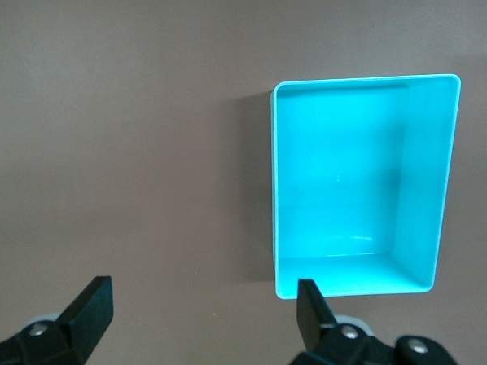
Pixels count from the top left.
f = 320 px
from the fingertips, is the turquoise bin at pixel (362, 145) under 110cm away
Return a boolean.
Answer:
True
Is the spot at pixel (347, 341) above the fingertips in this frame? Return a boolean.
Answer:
False
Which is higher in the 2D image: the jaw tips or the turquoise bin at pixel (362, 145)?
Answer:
The turquoise bin at pixel (362, 145)
